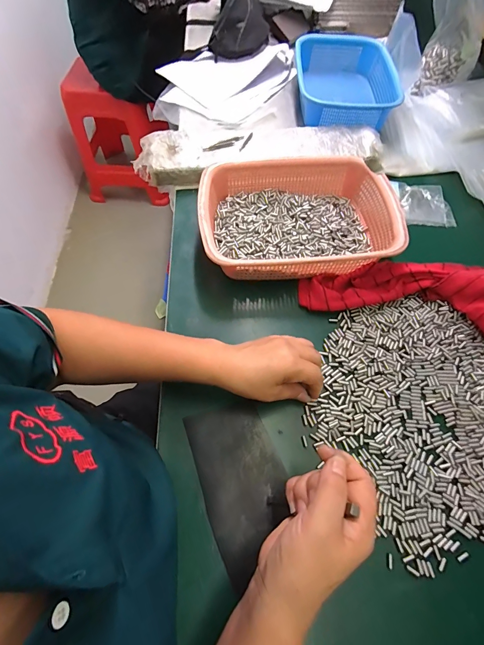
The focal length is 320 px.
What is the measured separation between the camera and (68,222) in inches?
59.44

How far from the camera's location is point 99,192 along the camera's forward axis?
61.10 inches

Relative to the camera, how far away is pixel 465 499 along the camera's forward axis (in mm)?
364

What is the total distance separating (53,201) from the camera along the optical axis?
1.338 metres

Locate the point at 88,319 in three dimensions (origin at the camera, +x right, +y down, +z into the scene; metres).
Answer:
(-0.172, -0.004, 0.360)

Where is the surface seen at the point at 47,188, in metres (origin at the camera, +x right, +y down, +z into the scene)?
(-0.774, -0.531, 1.274)

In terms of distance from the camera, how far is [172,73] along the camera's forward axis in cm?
81.7

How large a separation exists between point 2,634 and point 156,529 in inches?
5.39

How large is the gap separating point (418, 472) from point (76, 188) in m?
1.971

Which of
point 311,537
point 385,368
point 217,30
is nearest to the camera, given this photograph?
point 311,537

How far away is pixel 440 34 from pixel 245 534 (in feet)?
3.550

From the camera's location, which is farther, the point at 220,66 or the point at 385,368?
the point at 220,66

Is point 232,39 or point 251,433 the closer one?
point 251,433

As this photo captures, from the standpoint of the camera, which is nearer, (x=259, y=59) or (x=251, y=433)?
(x=251, y=433)

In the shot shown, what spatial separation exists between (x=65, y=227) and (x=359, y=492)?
161.4 cm

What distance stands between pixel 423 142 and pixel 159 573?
33.05 inches

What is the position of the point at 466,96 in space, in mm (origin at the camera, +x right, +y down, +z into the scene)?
(505, -509, 722)

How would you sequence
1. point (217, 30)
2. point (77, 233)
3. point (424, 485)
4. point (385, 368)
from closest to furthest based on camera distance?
point (424, 485)
point (385, 368)
point (217, 30)
point (77, 233)

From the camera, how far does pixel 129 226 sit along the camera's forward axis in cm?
152.0

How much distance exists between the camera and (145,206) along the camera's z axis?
1.570 m

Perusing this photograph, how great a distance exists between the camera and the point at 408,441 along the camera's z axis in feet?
1.291

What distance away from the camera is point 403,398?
1.369 feet

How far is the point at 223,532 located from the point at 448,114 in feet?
2.837
